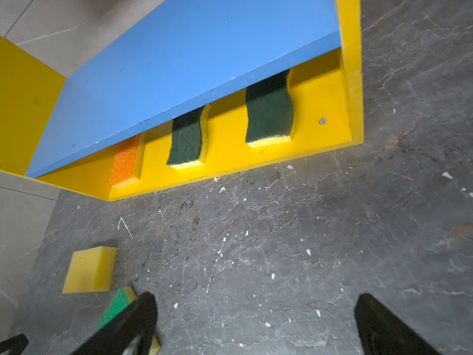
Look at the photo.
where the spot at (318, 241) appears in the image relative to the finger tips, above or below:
above
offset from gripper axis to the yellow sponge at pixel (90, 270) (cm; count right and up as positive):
-29, -21
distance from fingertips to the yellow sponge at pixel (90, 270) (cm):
41
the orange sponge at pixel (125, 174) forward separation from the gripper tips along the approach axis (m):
0.32
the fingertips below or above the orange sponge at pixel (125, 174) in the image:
below
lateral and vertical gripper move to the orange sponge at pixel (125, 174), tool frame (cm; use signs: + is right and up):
-26, -8
